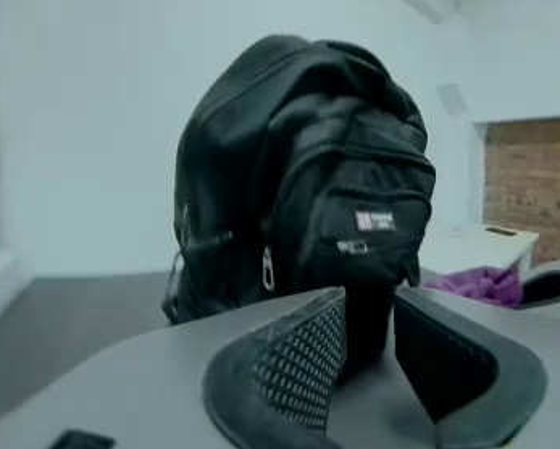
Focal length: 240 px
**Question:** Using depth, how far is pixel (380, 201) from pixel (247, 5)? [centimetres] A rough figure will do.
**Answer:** 90 centimetres.

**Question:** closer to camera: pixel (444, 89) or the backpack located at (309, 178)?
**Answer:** The backpack located at (309, 178).

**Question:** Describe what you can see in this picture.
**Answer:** A dark backpack with zipped pockets stands upright on a grey surface in front of your gripper fingers, with a pale wall, some purple fabric and a patch of brick behind it.

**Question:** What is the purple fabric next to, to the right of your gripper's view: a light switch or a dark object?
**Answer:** A dark object

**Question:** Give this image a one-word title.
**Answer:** Backpack

